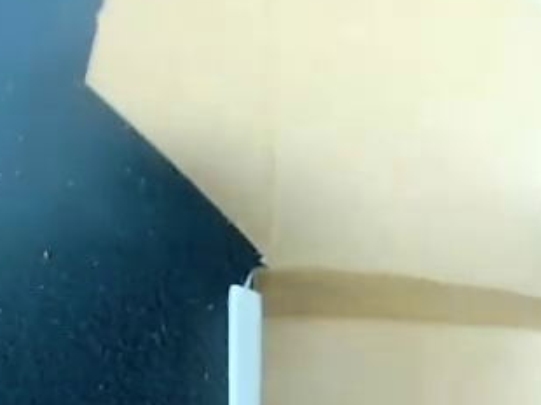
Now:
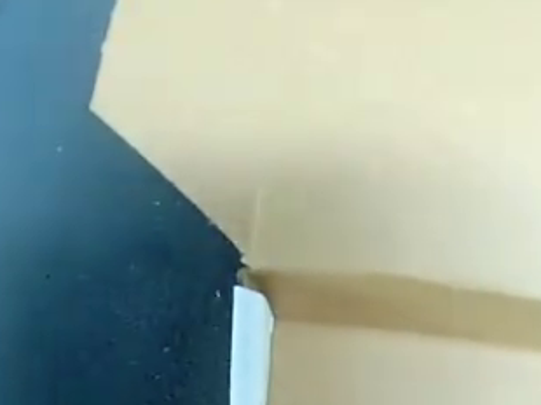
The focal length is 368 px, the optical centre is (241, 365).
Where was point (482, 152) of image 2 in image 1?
[310, 110]
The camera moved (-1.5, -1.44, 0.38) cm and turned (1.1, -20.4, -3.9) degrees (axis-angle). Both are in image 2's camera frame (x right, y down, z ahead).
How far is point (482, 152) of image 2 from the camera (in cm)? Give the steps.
Match in image 1: (310, 110)
Lens distortion: too large to triangulate
Depth by eye ≈ 9.0 cm
